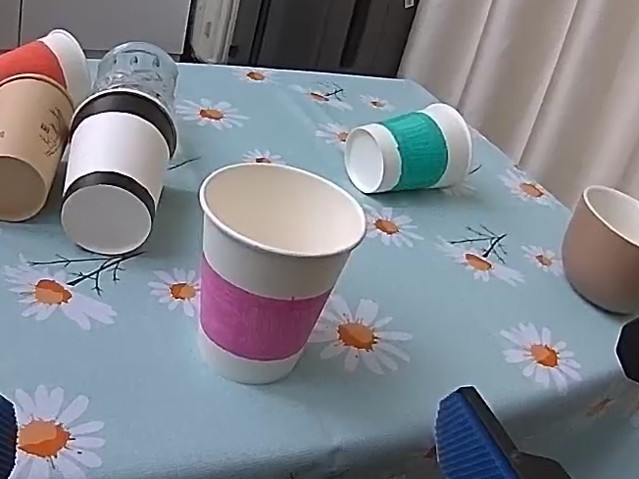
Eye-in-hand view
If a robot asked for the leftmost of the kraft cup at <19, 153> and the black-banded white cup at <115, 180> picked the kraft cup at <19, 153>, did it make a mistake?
no
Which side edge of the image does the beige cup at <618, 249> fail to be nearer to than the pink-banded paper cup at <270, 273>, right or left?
left
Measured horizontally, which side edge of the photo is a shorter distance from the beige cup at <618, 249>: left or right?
right
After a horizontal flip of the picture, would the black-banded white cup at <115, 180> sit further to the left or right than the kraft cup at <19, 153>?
left
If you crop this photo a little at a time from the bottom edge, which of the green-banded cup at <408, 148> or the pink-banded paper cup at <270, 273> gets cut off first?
the pink-banded paper cup
